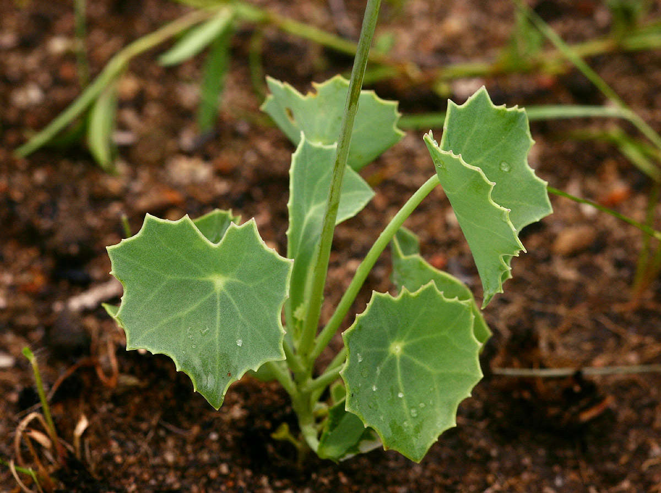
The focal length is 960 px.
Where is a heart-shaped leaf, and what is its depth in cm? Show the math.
Location: (202, 300)
Edge pixels: (122, 240), (282, 358)
Size in the image = √((282 - 122)² + (358 - 240)²) = 199 px
Actual size ≈ 4.7 cm
Depth = focal length × actual size / size in the image = 960 × 4.7 / 199 = 22.7 cm
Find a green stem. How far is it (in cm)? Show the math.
Location: (531, 114)
Edge pixels: (397, 122), (628, 110)
Size in the image = √((628 - 397)² + (122 - 110)²) = 231 px
Actual size ≈ 8.9 cm
Depth = focal length × actual size / size in the image = 960 × 8.9 / 231 = 37.0 cm
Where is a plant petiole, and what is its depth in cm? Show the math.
Location: (369, 264)
Edge pixels: (310, 356), (434, 174)
Size in the image = √((434 - 310)² + (356 - 174)²) = 220 px
Actual size ≈ 5.6 cm
Depth = focal length × actual size / size in the image = 960 × 5.6 / 220 = 24.4 cm
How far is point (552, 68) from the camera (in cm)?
42.3
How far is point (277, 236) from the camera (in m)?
0.37
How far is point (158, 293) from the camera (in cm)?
22.7
